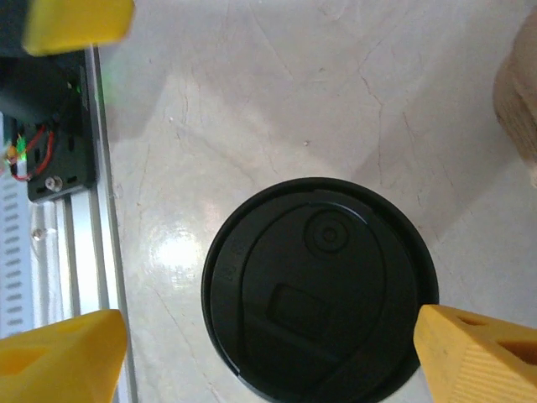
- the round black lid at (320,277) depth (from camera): 12.0 centimeters
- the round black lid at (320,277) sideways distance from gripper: 1.8 centimeters right
